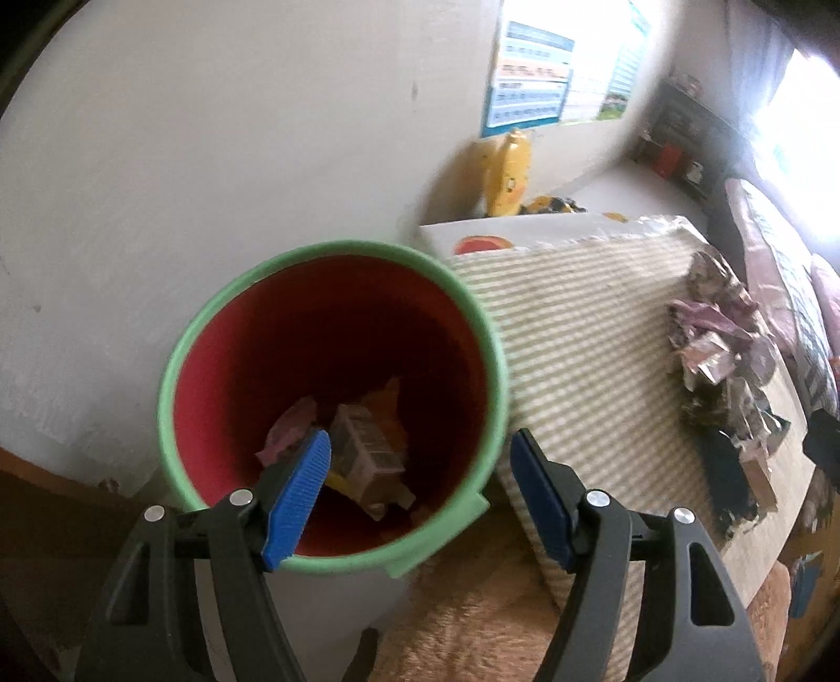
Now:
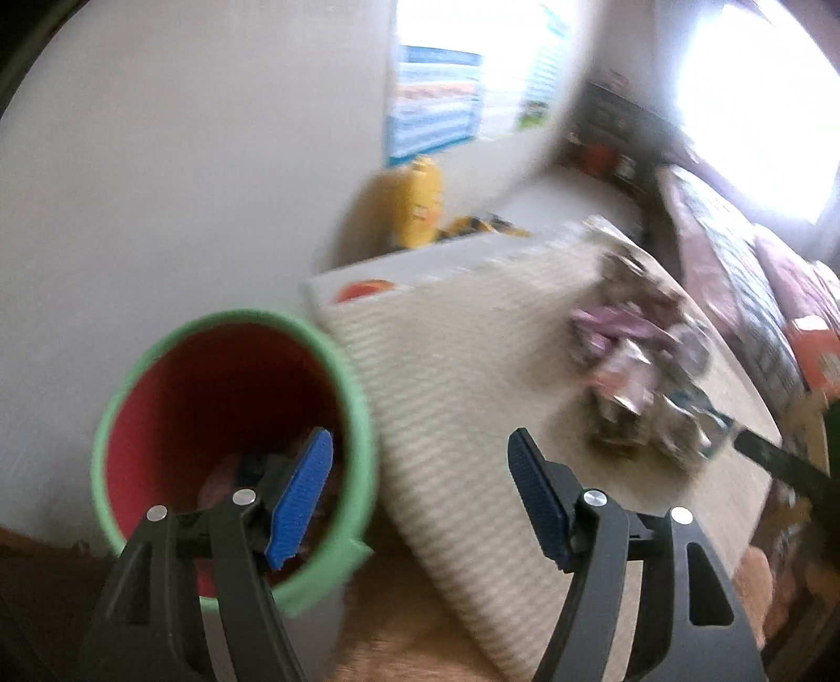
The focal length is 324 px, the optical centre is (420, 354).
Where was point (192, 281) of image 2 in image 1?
[282, 218]
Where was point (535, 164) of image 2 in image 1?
[610, 155]
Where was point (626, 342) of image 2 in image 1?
[713, 336]
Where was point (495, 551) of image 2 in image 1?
hidden
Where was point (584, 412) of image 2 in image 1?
[677, 390]
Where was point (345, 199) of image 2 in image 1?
[440, 160]
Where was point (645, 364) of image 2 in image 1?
[727, 358]
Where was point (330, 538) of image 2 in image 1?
[463, 486]
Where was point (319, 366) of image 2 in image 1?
[457, 308]
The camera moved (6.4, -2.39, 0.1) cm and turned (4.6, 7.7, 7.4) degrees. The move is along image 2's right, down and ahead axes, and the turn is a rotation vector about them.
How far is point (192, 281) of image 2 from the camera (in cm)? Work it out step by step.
Match in image 1: (282, 218)
Lens distortion: too large to triangulate
Depth ≈ 37.0 cm
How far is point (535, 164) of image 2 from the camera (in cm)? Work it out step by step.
Match in image 1: (610, 155)
Lens distortion: too large to triangulate
Depth ≈ 142.2 cm
